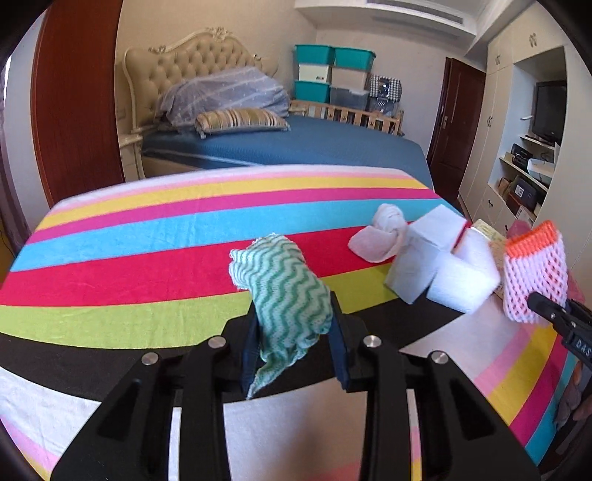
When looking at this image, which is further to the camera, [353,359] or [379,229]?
[379,229]

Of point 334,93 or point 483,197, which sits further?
point 334,93

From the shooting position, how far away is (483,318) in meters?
0.168

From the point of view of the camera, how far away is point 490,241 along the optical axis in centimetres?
19.4

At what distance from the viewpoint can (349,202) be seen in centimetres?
31.9

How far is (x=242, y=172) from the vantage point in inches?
14.72

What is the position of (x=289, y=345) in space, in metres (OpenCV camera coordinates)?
(-0.003, 0.045, 0.094)

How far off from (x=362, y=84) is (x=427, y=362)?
11.272 feet

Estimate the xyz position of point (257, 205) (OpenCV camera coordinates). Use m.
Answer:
(-0.050, -0.050, 0.292)

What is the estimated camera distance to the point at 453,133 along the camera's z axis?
2.696m

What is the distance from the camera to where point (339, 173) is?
41.0 cm

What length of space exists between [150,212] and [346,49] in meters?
3.482

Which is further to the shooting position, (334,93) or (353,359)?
(334,93)

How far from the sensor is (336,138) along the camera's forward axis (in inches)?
50.28

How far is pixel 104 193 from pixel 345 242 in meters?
0.413

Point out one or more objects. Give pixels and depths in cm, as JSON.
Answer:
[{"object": "crumpled cloth", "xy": [285, 292], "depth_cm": 10.4}, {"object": "bench", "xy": [130, 259], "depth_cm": 19.1}, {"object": "knotted white tissue wad", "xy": [380, 235], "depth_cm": 22.1}]

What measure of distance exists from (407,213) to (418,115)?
3898 millimetres

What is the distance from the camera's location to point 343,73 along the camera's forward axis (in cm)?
252.9
